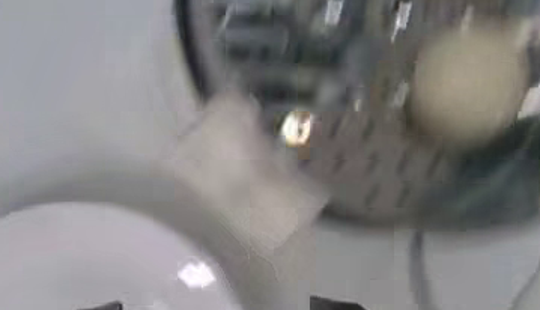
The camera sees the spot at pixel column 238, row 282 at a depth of 0.468m.
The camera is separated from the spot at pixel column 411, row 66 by 0.363m.
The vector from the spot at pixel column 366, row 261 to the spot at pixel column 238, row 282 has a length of 0.136m.
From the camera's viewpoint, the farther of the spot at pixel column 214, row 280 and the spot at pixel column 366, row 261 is the spot at pixel column 366, row 261.
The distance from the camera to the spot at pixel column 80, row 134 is 0.432m.
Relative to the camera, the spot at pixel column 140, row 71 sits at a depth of 0.455m.
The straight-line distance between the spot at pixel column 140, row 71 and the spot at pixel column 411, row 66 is 0.235m.
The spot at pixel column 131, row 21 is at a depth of 0.456m.
